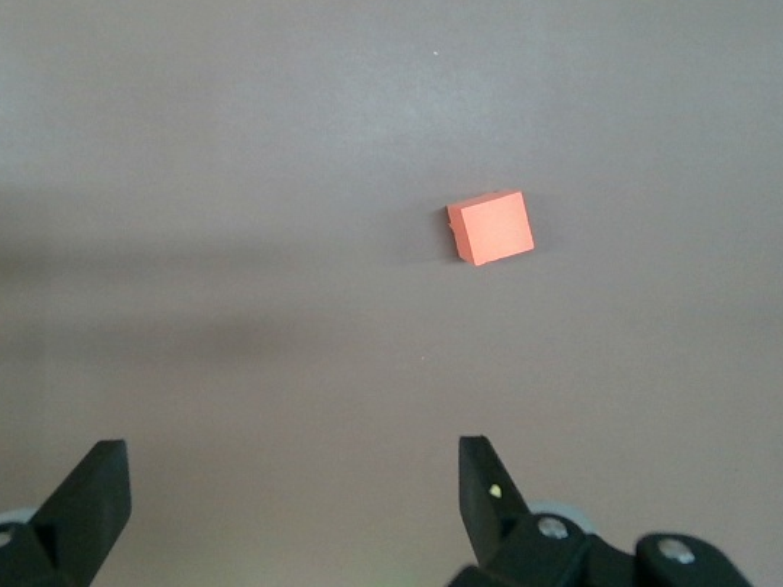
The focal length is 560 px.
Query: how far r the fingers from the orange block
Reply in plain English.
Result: The gap between the jaw tips and the orange block is about 42.0 cm.
